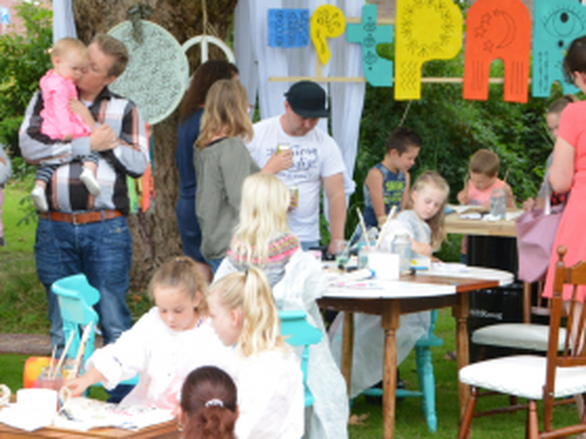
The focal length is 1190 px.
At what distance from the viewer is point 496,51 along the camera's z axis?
8.57 m

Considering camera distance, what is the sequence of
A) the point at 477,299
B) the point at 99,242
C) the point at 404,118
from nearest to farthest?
the point at 99,242, the point at 477,299, the point at 404,118

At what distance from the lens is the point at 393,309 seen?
18.7 ft

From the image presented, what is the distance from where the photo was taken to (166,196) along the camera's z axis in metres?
9.46

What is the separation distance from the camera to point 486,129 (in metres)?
12.0

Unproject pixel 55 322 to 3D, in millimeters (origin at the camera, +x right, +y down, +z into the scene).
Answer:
(-1177, 513, 5956)

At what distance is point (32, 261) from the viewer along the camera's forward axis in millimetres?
11609

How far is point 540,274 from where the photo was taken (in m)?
6.71

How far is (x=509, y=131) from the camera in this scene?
495 inches

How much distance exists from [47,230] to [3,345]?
2.94m

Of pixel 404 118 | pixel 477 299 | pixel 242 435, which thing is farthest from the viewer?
pixel 404 118

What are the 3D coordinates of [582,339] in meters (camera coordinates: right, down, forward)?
(1.35, 0.55, 5.45)

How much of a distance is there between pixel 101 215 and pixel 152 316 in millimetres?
1371

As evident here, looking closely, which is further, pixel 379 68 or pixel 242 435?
pixel 379 68

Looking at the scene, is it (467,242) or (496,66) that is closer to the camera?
(467,242)

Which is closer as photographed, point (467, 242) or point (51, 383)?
point (51, 383)

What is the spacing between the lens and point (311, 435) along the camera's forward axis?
518cm

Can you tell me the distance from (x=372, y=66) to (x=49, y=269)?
335 centimetres

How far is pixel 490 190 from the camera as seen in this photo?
850 cm

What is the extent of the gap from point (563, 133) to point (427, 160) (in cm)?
598

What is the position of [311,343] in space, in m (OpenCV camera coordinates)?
(0.08, 0.51, 4.87)

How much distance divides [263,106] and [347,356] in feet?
8.72

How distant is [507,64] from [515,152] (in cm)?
412
